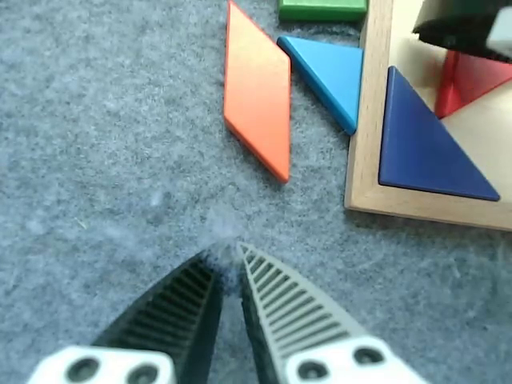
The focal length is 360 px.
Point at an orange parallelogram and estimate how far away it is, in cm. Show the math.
Position in the image: (257, 83)
Edge pixels: (225, 91), (290, 91)
Apparent span = 290 − 225 = 65 px
True span ≈ 2.4 cm
Depth = focal length × true span / apparent span = 360 × 2.4 / 65 = 13.3 cm
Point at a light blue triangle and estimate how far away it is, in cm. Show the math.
Position in the image: (330, 67)
Edge pixels: (312, 88), (361, 48)
Apparent span = √((361 − 312)² + (88 − 48)²) = 63 px
True span ≈ 2.5 cm
Depth = focal length × true span / apparent span = 360 × 2.5 / 63 = 14.3 cm
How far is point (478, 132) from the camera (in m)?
0.145
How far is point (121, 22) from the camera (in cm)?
14.8
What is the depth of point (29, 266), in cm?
13.2
